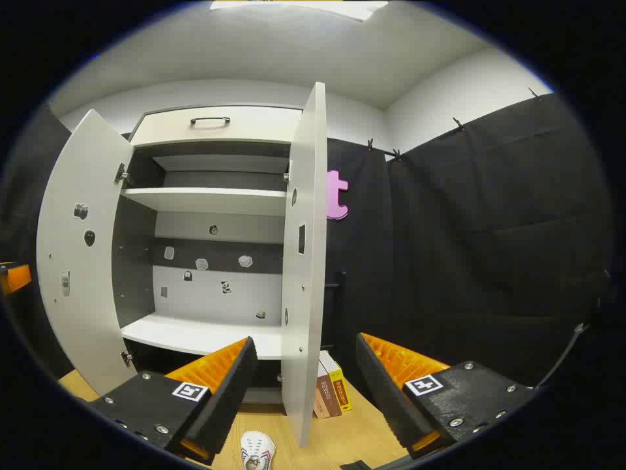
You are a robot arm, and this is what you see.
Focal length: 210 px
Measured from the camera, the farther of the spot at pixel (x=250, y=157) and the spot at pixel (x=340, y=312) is the spot at pixel (x=340, y=312).
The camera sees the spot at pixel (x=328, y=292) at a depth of 89.9 cm.
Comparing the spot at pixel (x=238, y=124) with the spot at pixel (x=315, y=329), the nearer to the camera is the spot at pixel (x=315, y=329).
